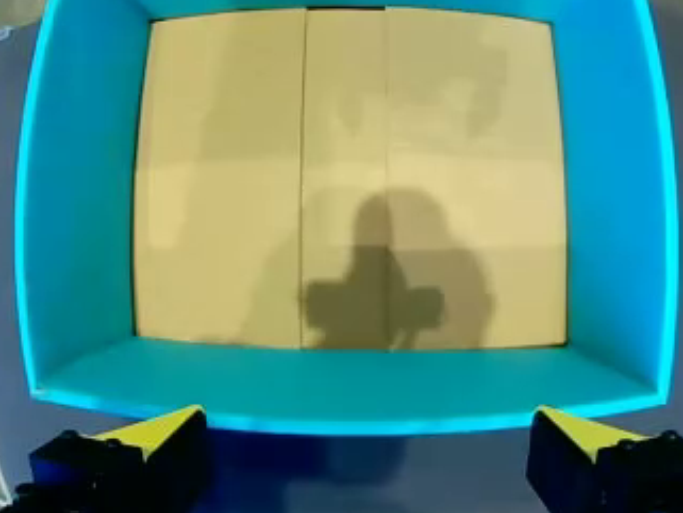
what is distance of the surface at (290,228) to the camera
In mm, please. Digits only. 342
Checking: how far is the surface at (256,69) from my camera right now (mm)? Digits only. 339
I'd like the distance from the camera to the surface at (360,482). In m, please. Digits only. 0.348
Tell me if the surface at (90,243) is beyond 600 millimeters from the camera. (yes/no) no
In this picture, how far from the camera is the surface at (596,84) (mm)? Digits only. 262
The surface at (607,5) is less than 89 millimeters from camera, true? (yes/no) no
